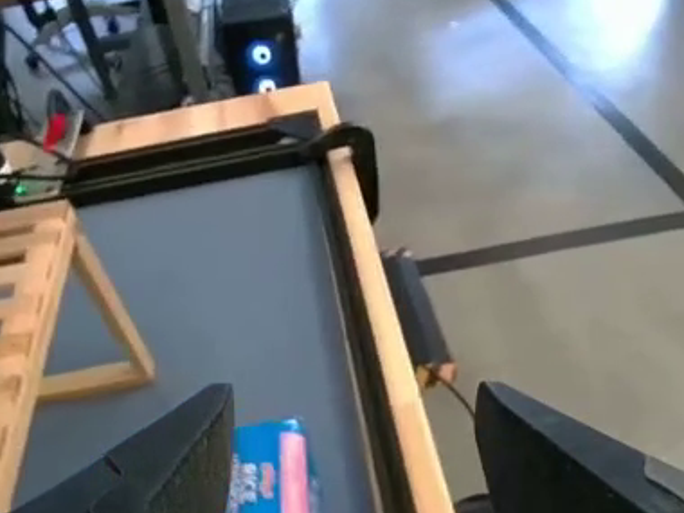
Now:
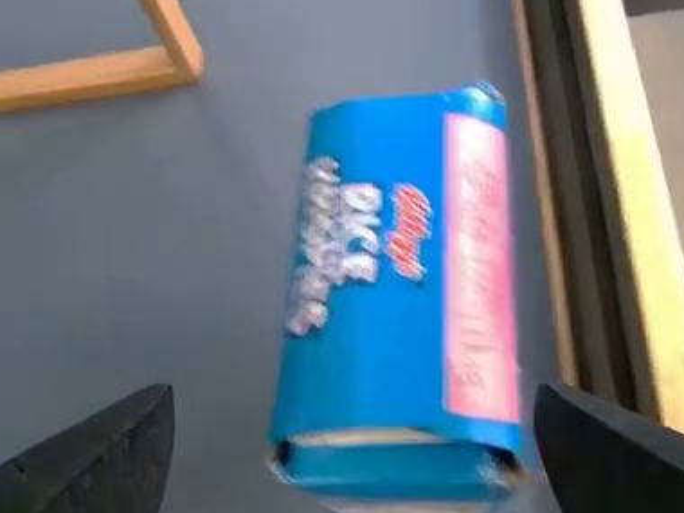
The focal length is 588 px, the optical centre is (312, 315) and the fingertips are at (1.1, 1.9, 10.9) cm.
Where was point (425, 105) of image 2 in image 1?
[273, 428]
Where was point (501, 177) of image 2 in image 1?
[303, 457]
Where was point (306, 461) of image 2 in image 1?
out of view
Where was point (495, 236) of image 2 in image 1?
[300, 481]
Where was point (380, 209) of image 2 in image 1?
[256, 473]
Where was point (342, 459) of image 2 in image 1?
out of view
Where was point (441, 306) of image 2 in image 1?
[280, 509]
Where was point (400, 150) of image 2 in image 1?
[263, 448]
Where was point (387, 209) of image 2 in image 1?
[259, 473]
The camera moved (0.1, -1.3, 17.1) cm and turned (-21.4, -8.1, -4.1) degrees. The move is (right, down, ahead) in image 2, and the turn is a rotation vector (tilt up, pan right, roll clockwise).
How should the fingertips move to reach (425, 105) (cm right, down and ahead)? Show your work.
In image 1: (273, 428)
Lens distortion: small
Corrected for the turn = (273, 428) rotated by (21.4, 8.1, 4.1) degrees = (357, 206)
Disparity in y = 206 - 105 = 101 px
Pixels from centre = 206 - 315 = -109 px
Depth = (focal length * move down - pixels from centre * move ahead) / disparity = (588 * (-1.3) - (-109) * 17.1) / 101 = (-764.4 - (-1863.9)) / 101 = 1099.5 / 101 = 10.9 cm
Right of the camera = (x - centre x) * depth / focal length = (425 - 312) * 10.9 / 588 = 2.1 cm
Down from the camera = (y - centre y) * depth / focal length = (105 - 315) * 10.9 / 588 = -3.9 cm
From the fingertips = (right, down, depth) - fingertips = (2.1, -3.9, 10.9) - (1.1, 1.9, 10.9) = (1.0, -5.8, 0.0) cm
Is that point where the fingertips would close? no
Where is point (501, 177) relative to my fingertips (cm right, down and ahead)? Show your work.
In image 1: (303, 457)
Lens distortion: small
Corrected for the turn = (303, 457) rotated by (21.4, 8.1, 4.1) degrees = (385, 236)
Disparity in x = 385 - 501 = -116 px
Pixels from centre = 385 - 312 = 73 px
Depth = (focal length * move right - pixels from centre * move ahead) / disparity = (588 * 0.1 - 73 * 17.1) / (-116) = (58.8 - 1248.3) / (-116) = -1189.5 / (-116) = 10.3 cm
Right of the camera = (x - centre x) * depth / focal length = (501 - 312) * 10.3 / 588 = 3.3 cm
Down from the camera = (y - centre y) * depth / focal length = (177 - 315) * 10.3 / 588 = -2.4 cm
From the fingertips = (right, down, depth) - fingertips = (3.3, -2.4, 10.3) - (1.1, 1.9, 10.9) = (2.2, -4.3, -0.6) cm
Is that point where the fingertips would close? no
